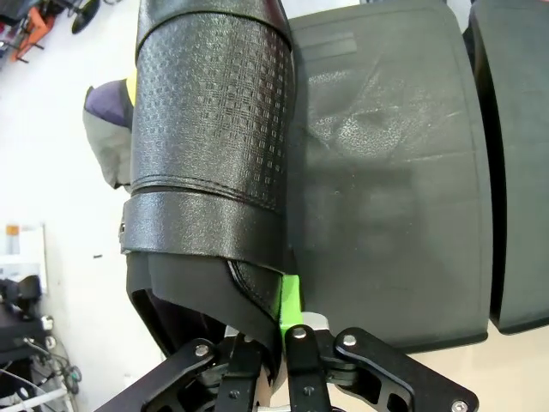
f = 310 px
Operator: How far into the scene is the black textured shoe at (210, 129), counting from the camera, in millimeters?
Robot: 98 millimeters
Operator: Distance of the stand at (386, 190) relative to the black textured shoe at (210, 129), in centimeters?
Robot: 13.5 centimeters
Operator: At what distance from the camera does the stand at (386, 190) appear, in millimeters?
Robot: 194 millimeters
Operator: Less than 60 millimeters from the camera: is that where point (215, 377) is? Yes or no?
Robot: No
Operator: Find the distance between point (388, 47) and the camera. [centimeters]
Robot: 17.3 centimeters
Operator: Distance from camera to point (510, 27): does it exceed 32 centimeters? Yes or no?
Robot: No
